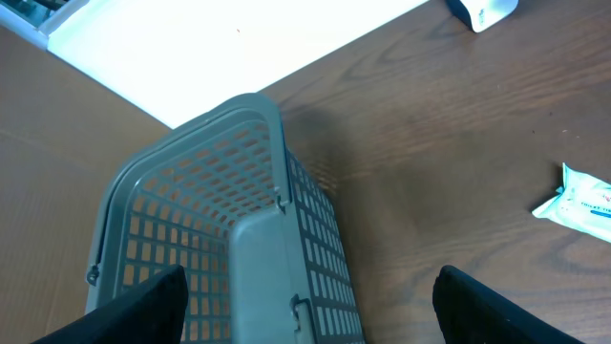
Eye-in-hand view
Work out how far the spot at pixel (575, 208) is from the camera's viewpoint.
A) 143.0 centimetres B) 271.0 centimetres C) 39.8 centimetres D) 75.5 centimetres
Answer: C
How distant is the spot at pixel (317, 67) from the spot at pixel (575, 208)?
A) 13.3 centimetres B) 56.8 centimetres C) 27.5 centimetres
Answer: B
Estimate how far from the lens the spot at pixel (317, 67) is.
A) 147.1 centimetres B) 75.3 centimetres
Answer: B
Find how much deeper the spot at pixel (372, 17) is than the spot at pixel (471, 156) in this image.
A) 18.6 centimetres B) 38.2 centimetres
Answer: A
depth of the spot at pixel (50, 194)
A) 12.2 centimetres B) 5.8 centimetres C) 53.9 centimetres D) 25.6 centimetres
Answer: C
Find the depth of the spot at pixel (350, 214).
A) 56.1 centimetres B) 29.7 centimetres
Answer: A
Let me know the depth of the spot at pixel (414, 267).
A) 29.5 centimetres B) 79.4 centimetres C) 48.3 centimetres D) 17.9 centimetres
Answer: C
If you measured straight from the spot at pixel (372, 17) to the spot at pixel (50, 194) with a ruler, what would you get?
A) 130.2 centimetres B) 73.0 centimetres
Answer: B
